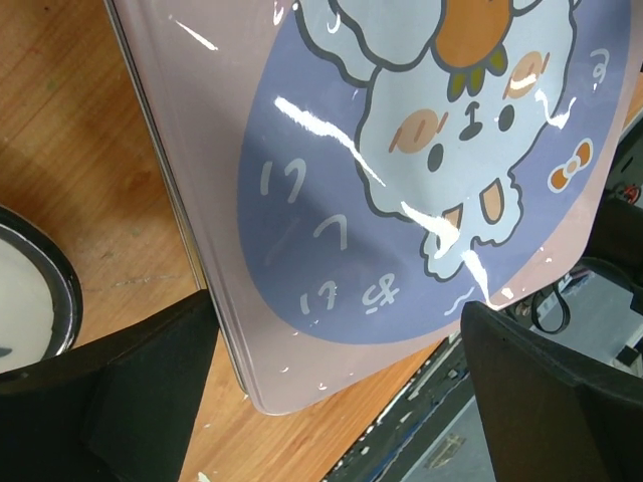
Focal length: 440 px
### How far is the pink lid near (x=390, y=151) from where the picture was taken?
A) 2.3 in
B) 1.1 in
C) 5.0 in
C

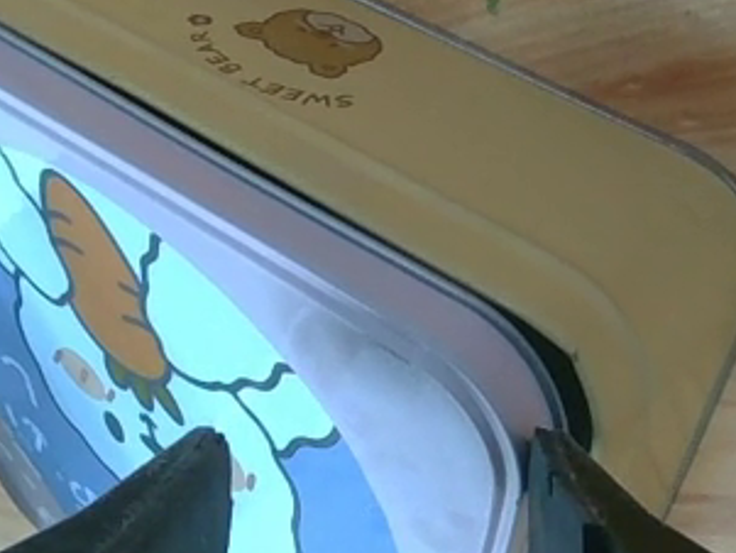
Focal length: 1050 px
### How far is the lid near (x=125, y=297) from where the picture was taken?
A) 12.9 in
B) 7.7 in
B

